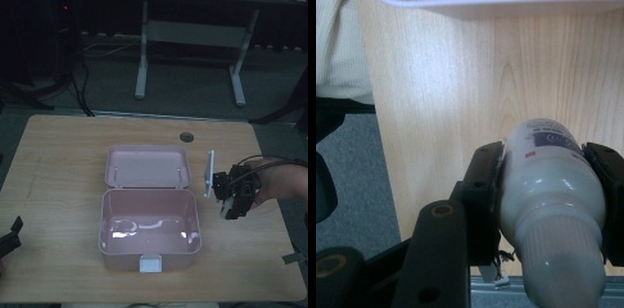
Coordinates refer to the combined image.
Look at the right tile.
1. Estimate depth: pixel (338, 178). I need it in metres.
1.020 m
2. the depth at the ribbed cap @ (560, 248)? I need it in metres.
0.057 m
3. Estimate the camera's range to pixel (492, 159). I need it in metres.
0.092 m
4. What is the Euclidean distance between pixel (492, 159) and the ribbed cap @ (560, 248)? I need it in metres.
0.041 m
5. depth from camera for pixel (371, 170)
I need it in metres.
0.984 m
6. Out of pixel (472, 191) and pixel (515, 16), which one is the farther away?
pixel (515, 16)
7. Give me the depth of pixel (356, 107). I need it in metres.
0.447 m
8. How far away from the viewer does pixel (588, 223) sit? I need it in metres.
0.063 m
